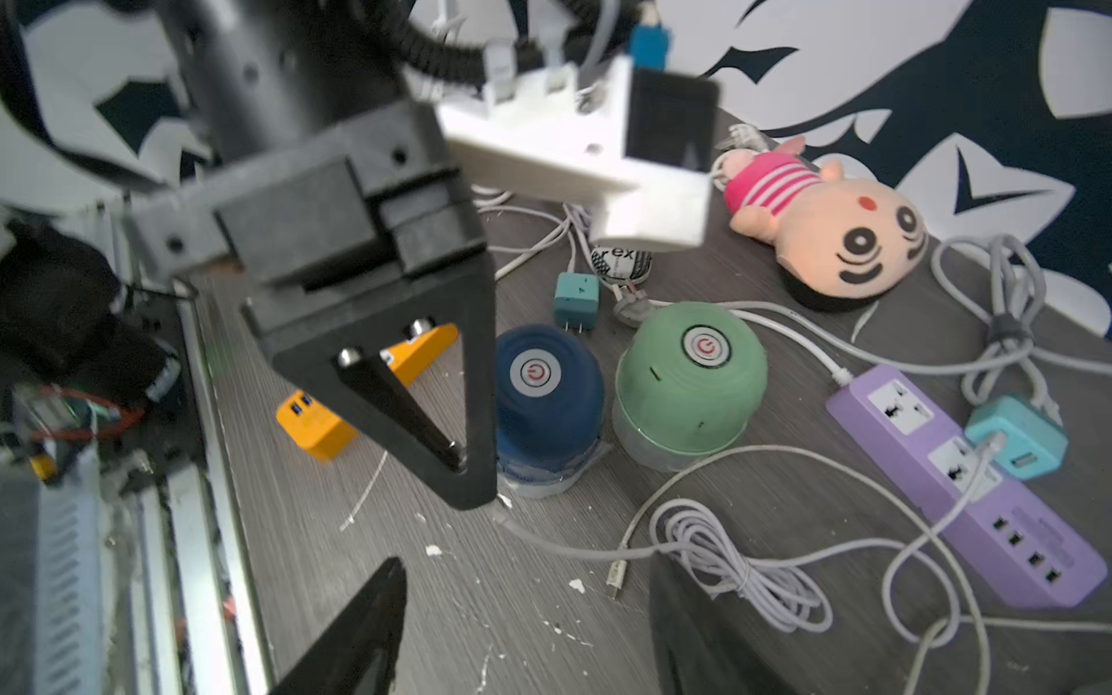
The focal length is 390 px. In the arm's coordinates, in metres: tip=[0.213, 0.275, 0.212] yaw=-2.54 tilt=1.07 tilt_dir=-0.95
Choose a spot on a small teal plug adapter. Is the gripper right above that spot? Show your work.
Small teal plug adapter: at (577, 285)
Spot straight below the gripper: (545, 616)
Gap right in the picture ≈ 0.031 m
Gap up in the picture ≈ 0.245 m
Picture right, in the arm's axes = (cos(yaw), sin(yaw)) = (cos(-2.54), sin(-2.54)) = (-0.824, -0.566)
Picture up, in the arm's axes = (-sin(yaw), cos(yaw)) = (0.566, -0.824)
Move = gap right × picture right + gap up × picture up = 0.031 × (-0.824, -0.566) + 0.245 × (0.566, -0.824) = (0.113, -0.219) m
Goal = tip + move = (0.213, 0.275) + (0.113, -0.219) = (0.326, 0.056) m
Distance to move = √(0.113² + (-0.219)²) = 0.246 m
Lined up (within 0.02 m)? 0.246 ≥ 0.02, so no
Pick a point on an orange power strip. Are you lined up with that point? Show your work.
Orange power strip: at (310, 423)
Spot straight below the gripper: (545, 616)
Gap right in the picture ≈ -0.184 m
Gap up in the picture ≈ 0.117 m
Picture right, in the arm's axes = (cos(yaw), sin(yaw)) = (cos(-2.54), sin(-2.54)) = (-0.824, -0.566)
Picture up, in the arm's axes = (-sin(yaw), cos(yaw)) = (0.566, -0.824)
Move = gap right × picture right + gap up × picture up = -0.184 × (-0.824, -0.566) + 0.117 × (0.566, -0.824) = (0.218, 0.008) m
Goal = tip + move = (0.213, 0.275) + (0.218, 0.008) = (0.431, 0.283) m
Distance to move = √(0.218² + 0.008²) = 0.218 m
Lined up (within 0.02 m)? 0.218 ≥ 0.02, so no
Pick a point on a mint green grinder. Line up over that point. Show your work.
Mint green grinder: at (692, 368)
Spot straight below the gripper: (545, 616)
Gap right in the picture ≈ 0.086 m
Gap up in the picture ≈ 0.109 m
Picture right, in the arm's axes = (cos(yaw), sin(yaw)) = (cos(-2.54), sin(-2.54)) = (-0.824, -0.566)
Picture up, in the arm's axes = (-sin(yaw), cos(yaw)) = (0.566, -0.824)
Move = gap right × picture right + gap up × picture up = 0.086 × (-0.824, -0.566) + 0.109 × (0.566, -0.824) = (-0.009, -0.138) m
Goal = tip + move = (0.213, 0.275) + (-0.009, -0.138) = (0.204, 0.137) m
Distance to move = √((-0.009)² + (-0.138)²) = 0.138 m
Lined up before the move (within 0.02 m)? 0.138 ≥ 0.02, so no
